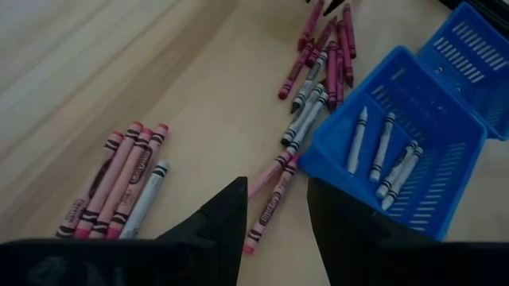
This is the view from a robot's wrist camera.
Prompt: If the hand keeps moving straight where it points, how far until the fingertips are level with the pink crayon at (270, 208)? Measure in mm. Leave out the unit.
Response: 73

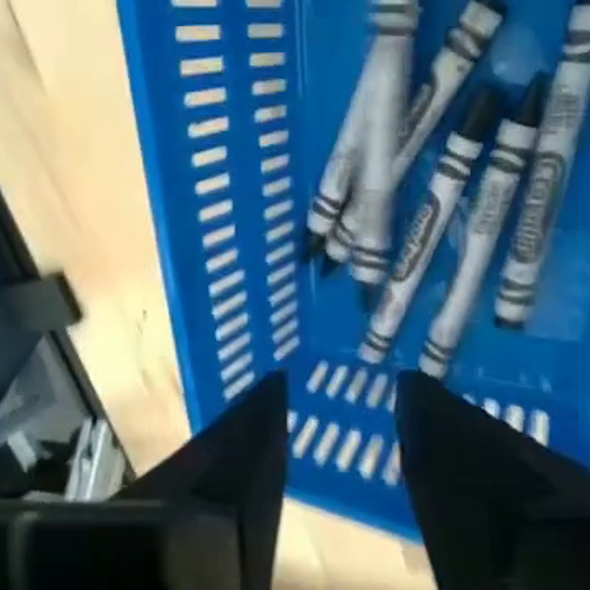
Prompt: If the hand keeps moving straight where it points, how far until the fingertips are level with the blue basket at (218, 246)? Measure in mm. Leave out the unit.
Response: 42

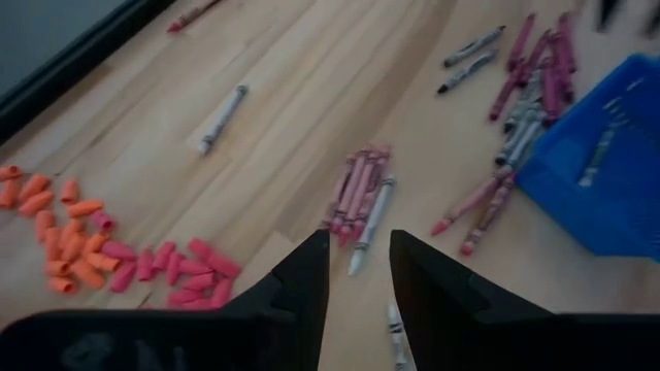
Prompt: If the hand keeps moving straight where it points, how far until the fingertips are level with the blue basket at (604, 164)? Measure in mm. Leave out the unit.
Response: 197

